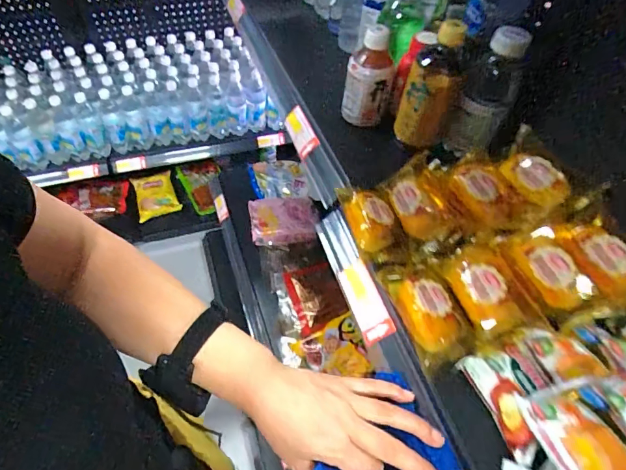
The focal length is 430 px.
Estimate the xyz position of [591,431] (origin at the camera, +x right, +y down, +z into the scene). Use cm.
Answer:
(20.8, 14.7, 34.0)

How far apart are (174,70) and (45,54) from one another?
1.504ft

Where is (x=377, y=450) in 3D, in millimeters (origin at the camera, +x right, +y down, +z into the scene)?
(56, 191, 390)

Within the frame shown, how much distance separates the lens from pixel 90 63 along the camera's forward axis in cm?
148.3

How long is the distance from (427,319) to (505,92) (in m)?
0.306

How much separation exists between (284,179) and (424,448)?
1095 millimetres

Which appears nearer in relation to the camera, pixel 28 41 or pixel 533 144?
pixel 533 144

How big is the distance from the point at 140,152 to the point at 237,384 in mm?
1345

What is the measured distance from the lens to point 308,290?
110.0 centimetres

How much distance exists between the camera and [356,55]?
1.989 ft

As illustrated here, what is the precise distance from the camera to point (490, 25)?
1.690ft

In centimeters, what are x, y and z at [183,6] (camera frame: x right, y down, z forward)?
(-49.9, -88.1, 158.5)

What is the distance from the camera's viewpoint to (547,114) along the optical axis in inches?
20.86

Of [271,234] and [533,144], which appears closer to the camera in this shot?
[533,144]

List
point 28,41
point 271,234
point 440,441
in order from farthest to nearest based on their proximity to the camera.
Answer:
point 28,41, point 271,234, point 440,441

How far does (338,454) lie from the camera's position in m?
0.387

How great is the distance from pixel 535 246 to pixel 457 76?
0.226 meters

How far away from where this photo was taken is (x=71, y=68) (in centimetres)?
145.4

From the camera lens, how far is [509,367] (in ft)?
1.313

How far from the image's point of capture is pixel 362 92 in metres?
0.619

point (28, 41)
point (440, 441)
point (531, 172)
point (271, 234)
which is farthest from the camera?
point (28, 41)

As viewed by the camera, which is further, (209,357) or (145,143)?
(145,143)

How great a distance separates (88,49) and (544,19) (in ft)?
4.990
